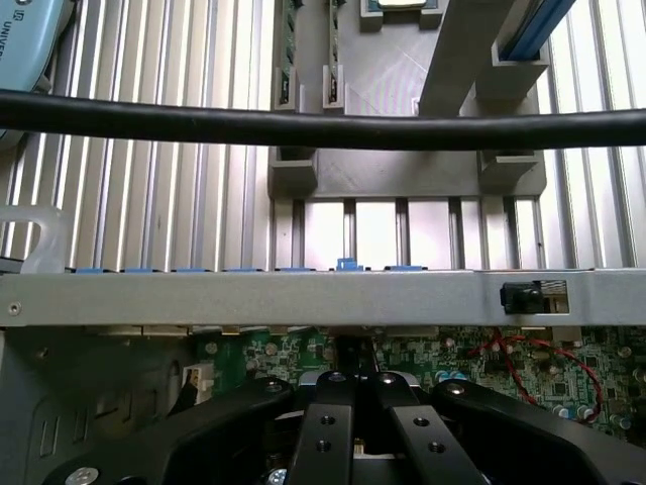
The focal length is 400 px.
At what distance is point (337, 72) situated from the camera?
0.954 feet

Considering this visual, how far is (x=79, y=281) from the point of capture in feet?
0.419

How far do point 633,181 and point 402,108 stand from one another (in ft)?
0.590

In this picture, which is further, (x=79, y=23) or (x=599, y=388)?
(x=79, y=23)

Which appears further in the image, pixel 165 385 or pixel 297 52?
pixel 297 52

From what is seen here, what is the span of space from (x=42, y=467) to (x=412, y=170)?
271 mm

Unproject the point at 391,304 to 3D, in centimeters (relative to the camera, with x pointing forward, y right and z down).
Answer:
(11.9, 2.1, 1.7)

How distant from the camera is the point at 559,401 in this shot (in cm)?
24.9

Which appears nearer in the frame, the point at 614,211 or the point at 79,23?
the point at 614,211

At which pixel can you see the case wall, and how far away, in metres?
(302,299), 0.122 metres

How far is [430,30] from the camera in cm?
31.8

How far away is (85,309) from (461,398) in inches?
4.60

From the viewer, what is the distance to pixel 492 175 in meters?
0.279

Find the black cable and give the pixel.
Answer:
(323, 128)

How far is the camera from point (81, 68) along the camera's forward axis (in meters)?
0.337

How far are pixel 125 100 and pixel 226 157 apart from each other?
10.2cm

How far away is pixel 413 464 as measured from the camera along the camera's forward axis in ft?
0.241

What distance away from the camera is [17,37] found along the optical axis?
1.015 feet

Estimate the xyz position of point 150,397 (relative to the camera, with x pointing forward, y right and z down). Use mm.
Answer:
(230, -100, 88)
